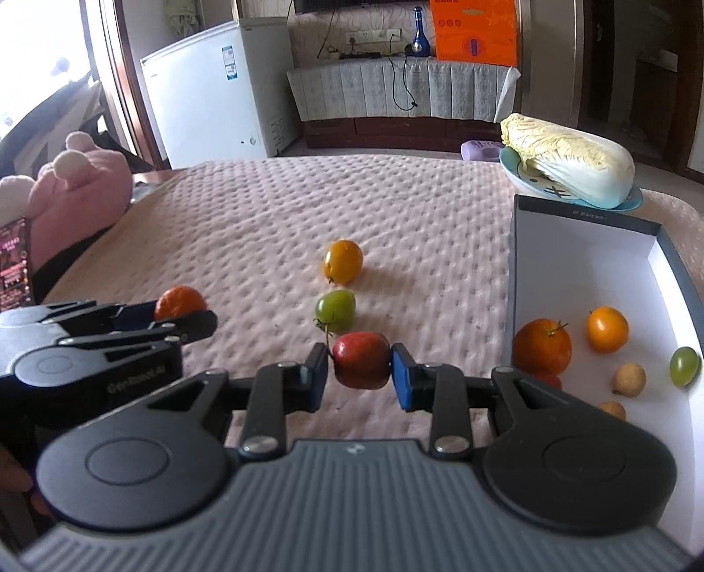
Q: From the camera's point of view, is the mandarin at pixel column 179, row 301 more than 12 centimeters away?
A) Yes
B) No
A: A
Q: how far away is the orange-red tomato at pixel column 542, row 346 from the camera in this shot
A) 16.5 centimeters
B) 8.9 centimeters
A: A
Q: Which would the camera see as farther away: the cabbage at pixel column 572, row 163 or the yellow fruit at pixel column 343, row 260?
A) the yellow fruit
B) the cabbage
A: B
Q: i need the depth for the small red fruit at pixel column 361, row 357
A) 24.7 centimeters
B) 6.4 centimeters
C) 12.5 centimeters
A: C
Q: The spot at column 384, row 148 is it farther from camera than the spot at column 518, row 214?
A) Yes
B) No
A: A
